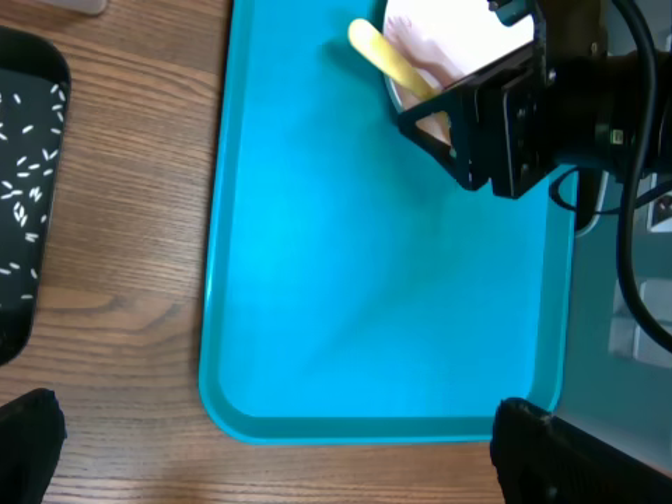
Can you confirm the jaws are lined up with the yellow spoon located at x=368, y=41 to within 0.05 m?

no

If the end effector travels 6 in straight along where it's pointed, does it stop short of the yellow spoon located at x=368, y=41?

yes

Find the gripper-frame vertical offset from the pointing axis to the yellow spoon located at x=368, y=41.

up: 0.066 m

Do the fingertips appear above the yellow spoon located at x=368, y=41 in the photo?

no

